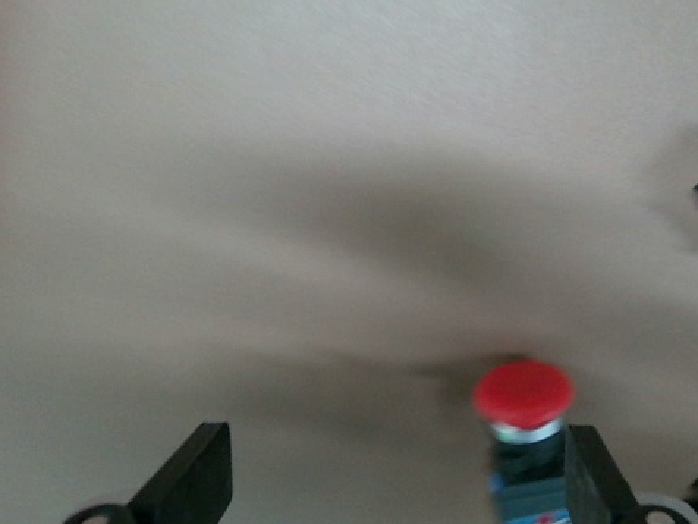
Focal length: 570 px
[request] Please estimate how far the red-capped button at pixel (x=530, y=392) lies ahead of the gripper tips along its pointing axis. In centimeters, please. No need to be exact.
[reply] Around 6 centimetres
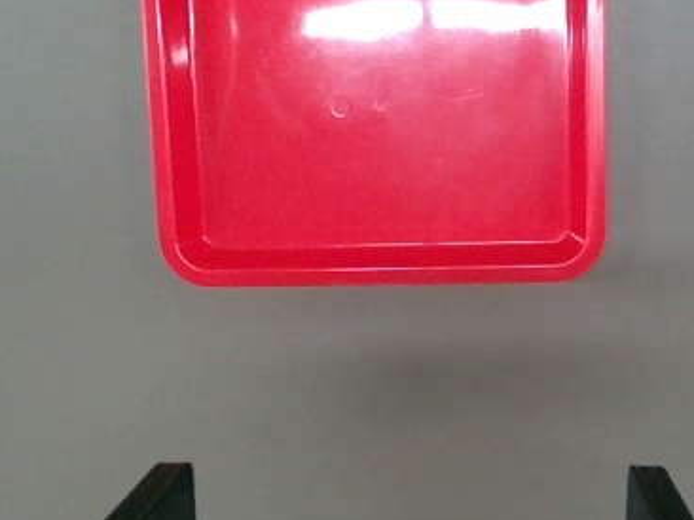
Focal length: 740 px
[request] Please estimate how far the red tray at pixel (x=380, y=86) lies ahead of the gripper tips along its pointing axis. In centimeters, please. No need to be exact.
[reply] Around 40 centimetres
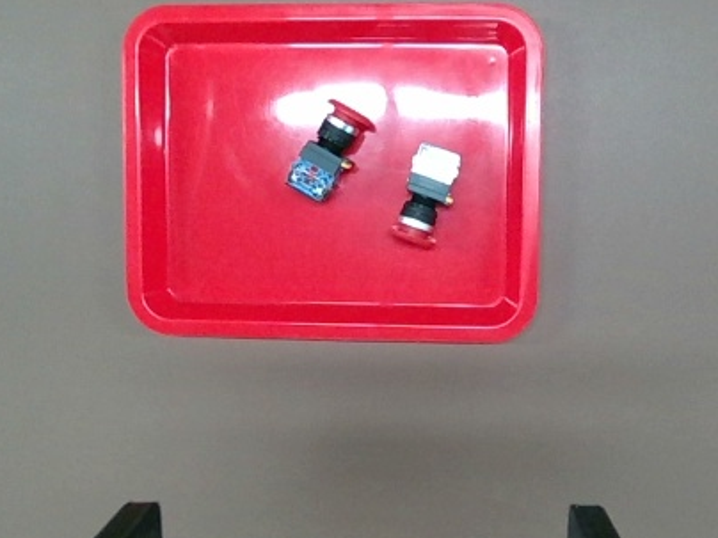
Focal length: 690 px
[request] Please estimate how far the red tray at pixel (x=237, y=256) lies ahead of the gripper tips along its pointing axis. In centimeters, please. No need to be exact.
[reply] Around 42 centimetres
